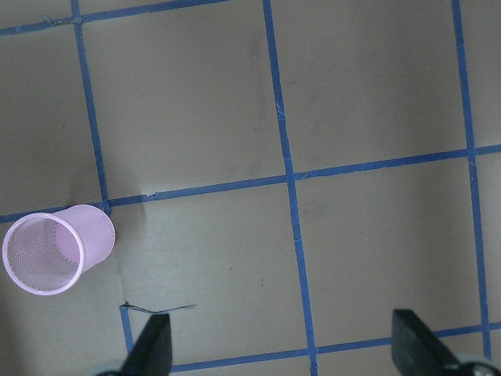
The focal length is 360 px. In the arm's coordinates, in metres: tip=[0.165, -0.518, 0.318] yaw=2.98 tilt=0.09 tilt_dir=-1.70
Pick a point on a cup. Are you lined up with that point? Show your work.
Cup: at (57, 247)
Spot straight below the gripper: (264, 229)
Error right in the image ≈ -0.260 m
Error up in the image ≈ -0.015 m
Image right, in the arm's axes = (cos(yaw), sin(yaw)) = (cos(2.98), sin(2.98)) = (-0.987, 0.161)
Image up, in the arm's axes = (-sin(yaw), cos(yaw)) = (-0.161, -0.987)
Move = error right × image right + error up × image up = -0.260 × (-0.987, 0.161) + (-0.015) × (-0.161, -0.987) = (0.259, -0.027) m
Goal = tip + move = (0.165, -0.518) + (0.259, -0.027) = (0.424, -0.545) m
Length of the move = √(0.259² + (-0.027)²) = 0.260 m
Lined up (within 0.02 m)? 0.260 ≥ 0.02, so no
